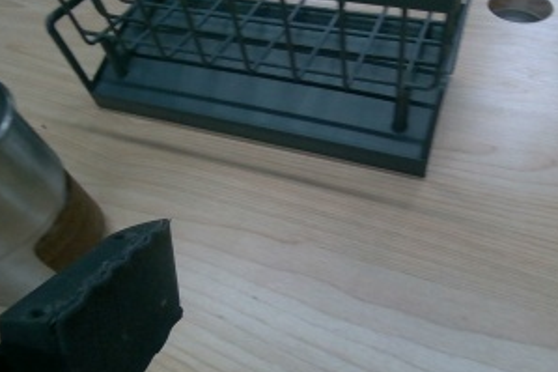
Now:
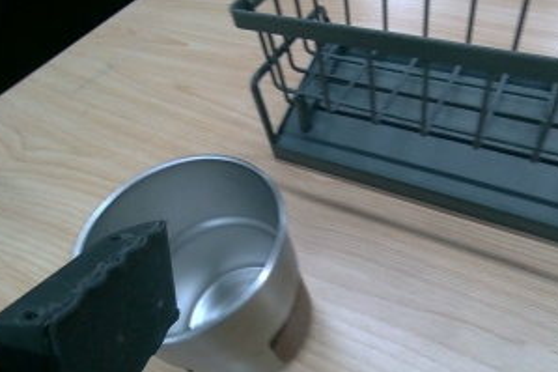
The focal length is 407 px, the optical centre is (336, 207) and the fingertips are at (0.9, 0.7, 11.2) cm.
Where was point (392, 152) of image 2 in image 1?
[202, 90]
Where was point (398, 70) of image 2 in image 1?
[214, 16]
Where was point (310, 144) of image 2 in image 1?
[126, 89]
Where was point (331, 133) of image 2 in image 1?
[146, 77]
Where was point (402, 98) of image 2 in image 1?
[212, 40]
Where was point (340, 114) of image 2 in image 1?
[156, 59]
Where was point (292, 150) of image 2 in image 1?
[109, 96]
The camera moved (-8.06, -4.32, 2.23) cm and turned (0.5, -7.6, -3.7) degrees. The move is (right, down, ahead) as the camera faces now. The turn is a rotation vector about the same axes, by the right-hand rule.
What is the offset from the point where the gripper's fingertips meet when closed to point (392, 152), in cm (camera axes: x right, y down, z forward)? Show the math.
Same point in image 1: (202, 90)
Lens distortion: small
With the camera's turn undone = (202, 90) rotated by (-0.5, 7.6, 3.7) degrees = (267, 91)
Parallax in x = 267 - 392 = -125 px
Pixels from centre = 267 - 336 = -69 px
Depth = (focal length * move right - pixels from centre * move ahead) / parallax = (407 * (-8.06) - (-69) * 2.23) / (-125) = (-3280.42 - (-153.87)) / (-125) = -3126.55 / (-125) = 25.0 cm
Right of the camera = (x - centre x) * depth / focal length = (392 - 336) * 25.0 / 407 = 3.4 cm
Down from the camera = (y - centre y) * depth / focal length = (152 - 207) * 25.0 / 407 = -3.4 cm
From the fingertips = (right, down, depth) - fingertips = (3.4, -3.4, 25.0) - (0.9, 0.7, 11.2) = (2.5, -4.1, 13.8) cm
Would the fingertips close on that exact spot? no
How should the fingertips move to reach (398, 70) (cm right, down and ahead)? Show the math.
Same point in image 1: (214, 16)
Lens distortion: small
With the camera's turn undone = (214, 16) rotated by (-0.5, 7.6, 3.7) degrees = (283, 20)
Parallax in x = 283 - 398 = -115 px
Pixels from centre = 283 - 336 = -53 px
Depth = (focal length * move right - pixels from centre * move ahead) / parallax = (407 * (-8.06) - (-53) * 2.23) / (-115) = (-3280.42 - (-118.19)) / (-115) = -3162.23 / (-115) = 27.5 cm
Right of the camera = (x - centre x) * depth / focal length = (398 - 336) * 27.5 / 407 = 4.2 cm
Down from the camera = (y - centre y) * depth / focal length = (70 - 207) * 27.5 / 407 = -9.3 cm
From the fingertips = (right, down, depth) - fingertips = (4.2, -9.3, 27.5) - (0.9, 0.7, 11.2) = (3.3, -10.0, 16.3) cm
Would the fingertips close on that exact spot? no
